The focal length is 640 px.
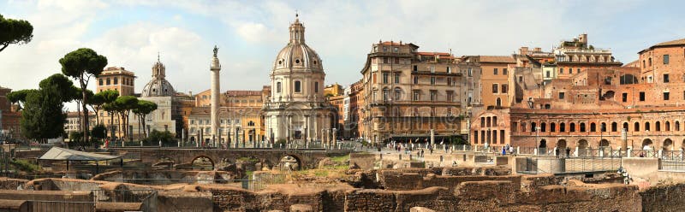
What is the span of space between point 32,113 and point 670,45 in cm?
6114

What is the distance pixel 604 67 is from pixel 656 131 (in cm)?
1549

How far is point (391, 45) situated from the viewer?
74.9m

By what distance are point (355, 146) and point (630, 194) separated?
42.5 meters

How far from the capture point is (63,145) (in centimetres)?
5112

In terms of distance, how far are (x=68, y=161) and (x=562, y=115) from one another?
47592 millimetres

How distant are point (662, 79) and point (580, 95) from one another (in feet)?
27.0

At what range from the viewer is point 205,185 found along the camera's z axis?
1786cm

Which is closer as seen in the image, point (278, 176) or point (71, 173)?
point (278, 176)

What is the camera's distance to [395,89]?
7500 centimetres

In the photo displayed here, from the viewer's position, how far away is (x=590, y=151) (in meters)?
35.7

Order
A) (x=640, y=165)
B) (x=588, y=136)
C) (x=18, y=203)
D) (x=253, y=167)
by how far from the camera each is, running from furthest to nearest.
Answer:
(x=588, y=136)
(x=253, y=167)
(x=640, y=165)
(x=18, y=203)

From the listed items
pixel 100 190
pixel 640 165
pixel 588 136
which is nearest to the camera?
pixel 100 190

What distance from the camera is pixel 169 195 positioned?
52.5 ft

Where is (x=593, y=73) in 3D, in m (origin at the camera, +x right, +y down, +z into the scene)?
(28.35, -3.62, 71.88)

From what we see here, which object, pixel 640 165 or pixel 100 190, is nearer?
pixel 100 190

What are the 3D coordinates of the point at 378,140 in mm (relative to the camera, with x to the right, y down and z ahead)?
(4176, 4076, 74875)

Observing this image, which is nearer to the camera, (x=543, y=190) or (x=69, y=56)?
(x=543, y=190)

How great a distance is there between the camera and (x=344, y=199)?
1650 centimetres

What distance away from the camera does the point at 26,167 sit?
30719 mm

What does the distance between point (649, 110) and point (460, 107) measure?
74.6 feet

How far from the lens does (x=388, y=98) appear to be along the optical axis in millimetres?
75062

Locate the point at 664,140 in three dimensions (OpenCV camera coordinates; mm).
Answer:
(29540, 3186, 58531)
